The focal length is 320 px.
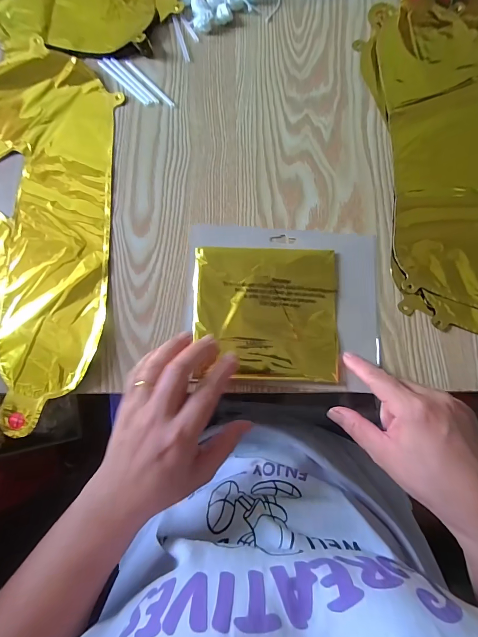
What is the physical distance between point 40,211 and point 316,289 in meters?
0.304

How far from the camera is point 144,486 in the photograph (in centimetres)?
23.2

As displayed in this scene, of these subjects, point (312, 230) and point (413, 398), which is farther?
point (312, 230)

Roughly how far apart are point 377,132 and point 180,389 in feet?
1.178

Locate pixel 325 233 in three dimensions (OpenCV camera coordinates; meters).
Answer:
(0.092, -0.091, 0.346)

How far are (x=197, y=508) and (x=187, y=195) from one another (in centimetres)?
32.6

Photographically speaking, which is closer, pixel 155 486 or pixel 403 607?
pixel 403 607

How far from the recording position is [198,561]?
8.14 inches

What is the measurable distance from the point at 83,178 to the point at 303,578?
1.332 ft

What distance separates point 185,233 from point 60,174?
0.155m

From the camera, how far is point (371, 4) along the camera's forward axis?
1.341ft

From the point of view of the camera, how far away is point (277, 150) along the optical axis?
0.366m

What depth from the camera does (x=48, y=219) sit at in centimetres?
34.7

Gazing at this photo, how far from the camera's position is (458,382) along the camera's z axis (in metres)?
0.313

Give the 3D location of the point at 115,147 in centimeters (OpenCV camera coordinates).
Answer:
(-14.0, -19.4, 36.6)

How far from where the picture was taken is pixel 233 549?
0.722 ft

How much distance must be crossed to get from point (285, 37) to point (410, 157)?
21.7 cm

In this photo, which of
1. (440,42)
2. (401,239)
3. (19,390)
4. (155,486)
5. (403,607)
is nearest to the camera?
(403,607)

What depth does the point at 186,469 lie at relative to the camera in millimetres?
246

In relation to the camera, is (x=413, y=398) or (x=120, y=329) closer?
(x=413, y=398)

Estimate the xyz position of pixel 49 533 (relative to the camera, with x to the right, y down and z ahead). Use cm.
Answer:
(-14.6, 16.5, 24.8)

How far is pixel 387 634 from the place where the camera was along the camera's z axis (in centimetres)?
16.6

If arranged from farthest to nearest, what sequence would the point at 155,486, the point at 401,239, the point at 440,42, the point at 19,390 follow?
the point at 440,42 → the point at 401,239 → the point at 19,390 → the point at 155,486
